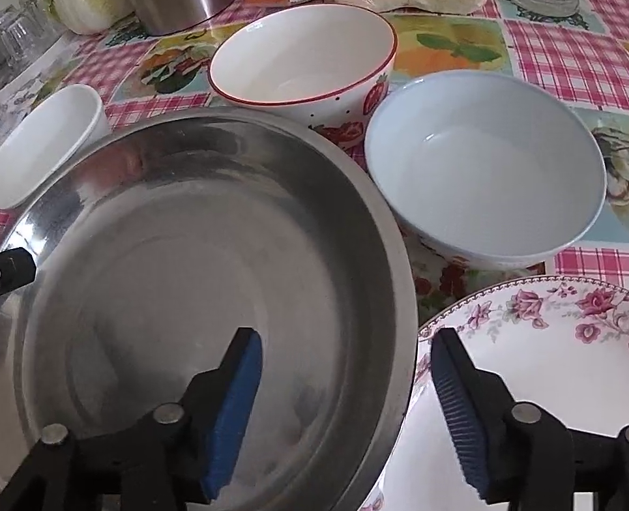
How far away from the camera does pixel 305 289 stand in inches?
6.93

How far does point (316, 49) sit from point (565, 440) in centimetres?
27.5

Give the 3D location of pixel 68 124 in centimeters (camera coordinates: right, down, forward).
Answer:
(-20.9, -10.6, 27.7)

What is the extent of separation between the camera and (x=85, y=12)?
0.389 metres

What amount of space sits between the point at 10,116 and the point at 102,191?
0.367 m

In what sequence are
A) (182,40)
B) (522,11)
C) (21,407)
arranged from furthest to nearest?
(182,40)
(522,11)
(21,407)

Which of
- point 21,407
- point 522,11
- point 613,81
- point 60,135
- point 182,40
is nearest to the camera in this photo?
point 21,407

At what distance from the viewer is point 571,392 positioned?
0.488ft

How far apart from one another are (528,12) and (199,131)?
0.346 meters

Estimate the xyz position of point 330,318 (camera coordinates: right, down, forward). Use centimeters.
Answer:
(0.6, 2.7, 16.7)

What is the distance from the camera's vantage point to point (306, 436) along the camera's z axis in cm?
14.5

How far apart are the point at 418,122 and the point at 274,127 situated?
75 millimetres

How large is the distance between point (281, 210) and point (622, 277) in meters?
0.189

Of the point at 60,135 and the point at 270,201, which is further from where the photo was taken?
the point at 60,135

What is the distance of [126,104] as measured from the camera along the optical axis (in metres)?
0.328

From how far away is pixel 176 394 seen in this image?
164 millimetres

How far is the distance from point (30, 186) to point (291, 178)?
24.4 cm

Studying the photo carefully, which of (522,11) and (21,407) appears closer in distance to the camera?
(21,407)

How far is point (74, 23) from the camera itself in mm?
403

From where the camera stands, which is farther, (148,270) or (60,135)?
(60,135)

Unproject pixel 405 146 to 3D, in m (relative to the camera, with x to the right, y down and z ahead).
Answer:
(0.046, -0.055, 0.194)

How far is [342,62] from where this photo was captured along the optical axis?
0.841ft

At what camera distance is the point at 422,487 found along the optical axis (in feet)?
0.475
